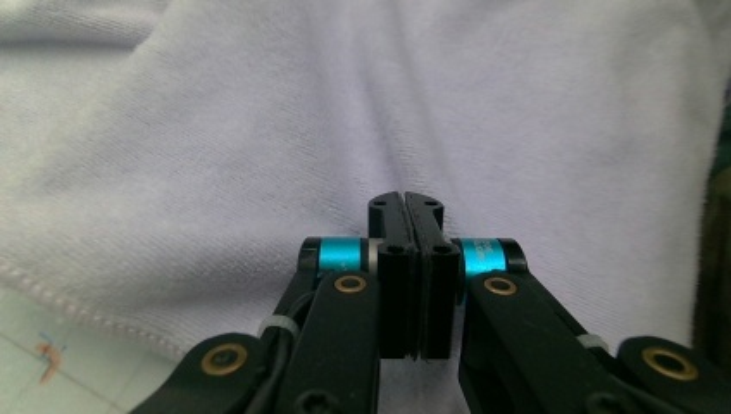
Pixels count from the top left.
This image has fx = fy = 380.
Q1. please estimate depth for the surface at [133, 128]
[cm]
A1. ~11.1 centimetres.

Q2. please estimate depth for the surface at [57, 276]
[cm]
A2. ~8.5 centimetres.

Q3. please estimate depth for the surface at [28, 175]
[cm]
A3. ~9.8 centimetres.

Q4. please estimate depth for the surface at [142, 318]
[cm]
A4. ~8.6 centimetres.

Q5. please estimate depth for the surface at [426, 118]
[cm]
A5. ~14.3 centimetres.

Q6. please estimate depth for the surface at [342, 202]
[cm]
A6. ~11.3 centimetres.

